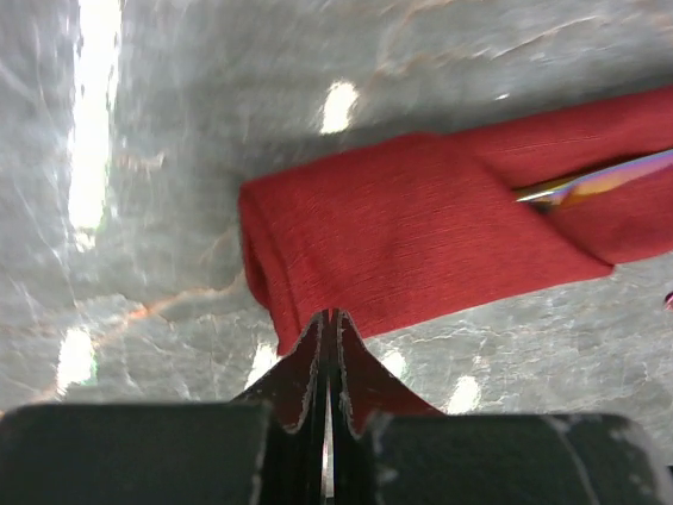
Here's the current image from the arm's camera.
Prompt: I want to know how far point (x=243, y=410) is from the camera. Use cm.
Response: roughly 3.4 centimeters

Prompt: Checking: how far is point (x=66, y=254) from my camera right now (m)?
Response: roughly 0.176 meters

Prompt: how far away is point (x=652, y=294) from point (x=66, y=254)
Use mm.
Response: roughly 321 millimeters

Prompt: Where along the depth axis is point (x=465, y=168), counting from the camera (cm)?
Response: roughly 17.5 centimeters

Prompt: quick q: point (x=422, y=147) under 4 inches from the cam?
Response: no

